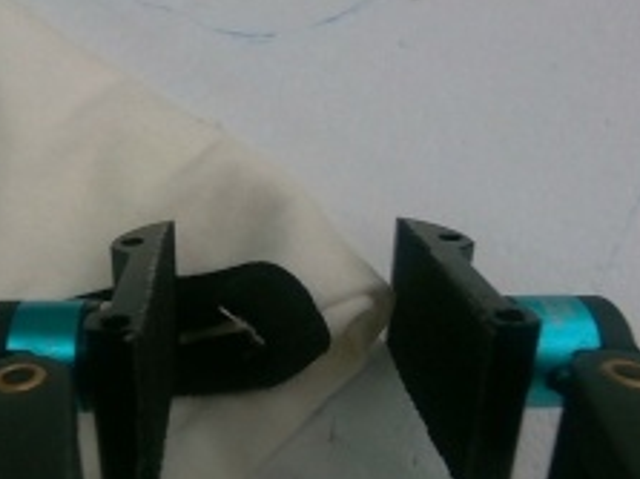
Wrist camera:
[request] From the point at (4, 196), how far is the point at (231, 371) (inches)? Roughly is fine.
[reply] Straight line: 2 in.
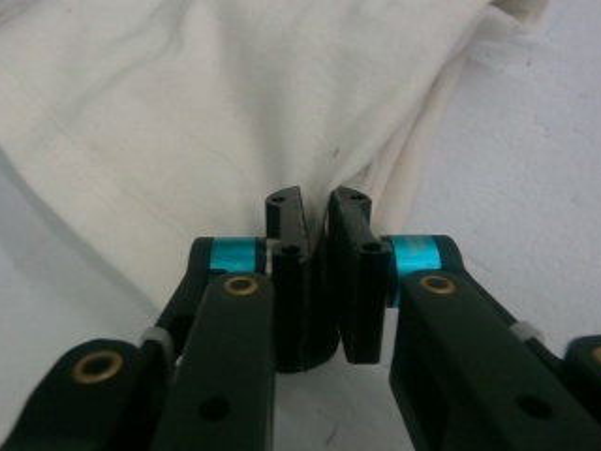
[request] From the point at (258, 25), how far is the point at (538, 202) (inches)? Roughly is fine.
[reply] Straight line: 5 in.
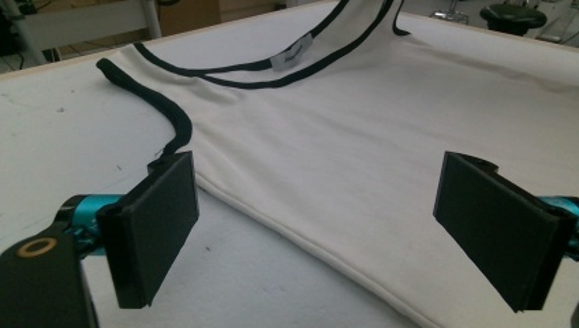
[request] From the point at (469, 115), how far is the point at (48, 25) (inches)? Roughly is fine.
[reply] Straight line: 69 in.
